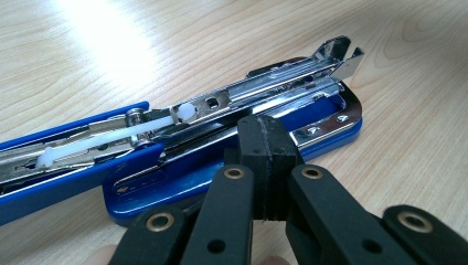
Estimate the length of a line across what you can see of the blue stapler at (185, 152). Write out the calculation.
Physical size ≈ 4.0 cm
Opposite edges: (171, 106), (199, 194)
Apparent size = √((199 − 171)² + (194 − 106)²) = 92 px
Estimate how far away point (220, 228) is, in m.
0.052
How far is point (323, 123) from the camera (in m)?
0.117
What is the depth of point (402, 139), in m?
0.132
